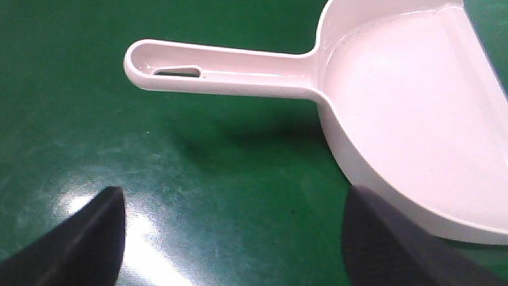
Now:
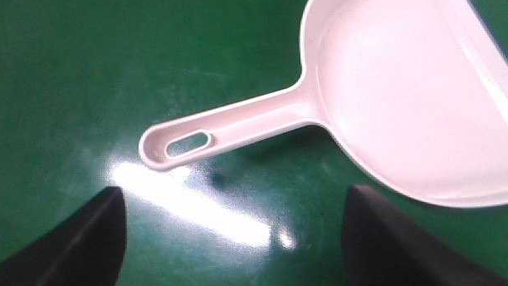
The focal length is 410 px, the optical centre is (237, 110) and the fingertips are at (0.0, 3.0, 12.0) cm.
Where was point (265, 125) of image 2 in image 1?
[263, 79]
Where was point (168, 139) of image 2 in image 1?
[158, 64]
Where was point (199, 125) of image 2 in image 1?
[194, 61]
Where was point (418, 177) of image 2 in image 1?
[415, 191]
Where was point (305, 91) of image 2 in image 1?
[311, 66]
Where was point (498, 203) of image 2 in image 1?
[493, 241]
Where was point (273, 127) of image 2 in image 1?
[271, 82]
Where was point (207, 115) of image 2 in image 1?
[204, 50]
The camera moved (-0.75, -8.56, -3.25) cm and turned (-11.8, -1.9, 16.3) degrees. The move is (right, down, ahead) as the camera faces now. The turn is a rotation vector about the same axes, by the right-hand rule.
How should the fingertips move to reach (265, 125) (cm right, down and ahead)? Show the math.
Match in image 1: (263, 79)
Lens distortion: small
With the camera's turn undone = (263, 79) rotated by (11.8, 1.9, -16.3) degrees = (255, -16)
Parallax in y = -16 - 125 = -141 px
Pixels from centre = -16 - 110 = -126 px
Depth = (focal length * move down - pixels from centre * move ahead) / parallax = (410 * (-8.56) - (-126) * (-3.25)) / (-141) = (-3509.6 - 409.5) / (-141) = -3919.1 / (-141) = 27.8 cm
Right of the camera = (x - centre x) * depth / focal length = (265 - 237) * 27.8 / 410 = 1.9 cm
Down from the camera = (y - centre y) * depth / focal length = (125 - 110) * 27.8 / 410 = 1.0 cm
From the fingertips = (right, down, depth) - fingertips = (1.9, 1.0, 27.8) - (0.0, 3.0, 12.0) = (1.9, -2.0, 15.8) cm
Is that point where the fingertips would close? no
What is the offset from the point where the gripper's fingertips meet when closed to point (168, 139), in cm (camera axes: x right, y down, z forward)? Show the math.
Match in image 1: (158, 64)
Lens distortion: small
With the camera's turn undone = (158, 64) rotated by (11.8, 1.9, -16.3) degrees = (147, 0)
Parallax in y = 0 - 139 = -139 px
Pixels from centre = 0 - 110 = -110 px
Depth = (focal length * move down - pixels from centre * move ahead) / parallax = (410 * (-8.56) - (-110) * (-3.25)) / (-139) = (-3509.6 - 357.5) / (-139) = -3867.1 / (-139) = 27.8 cm
Right of the camera = (x - centre x) * depth / focal length = (168 - 237) * 27.8 / 410 = -4.7 cm
Down from the camera = (y - centre y) * depth / focal length = (139 - 110) * 27.8 / 410 = 2.0 cm
From the fingertips = (right, down, depth) - fingertips = (-4.7, 2.0, 27.8) - (0.0, 3.0, 12.0) = (-4.7, -1.0, 15.8) cm
Is that point where the fingertips would close? no
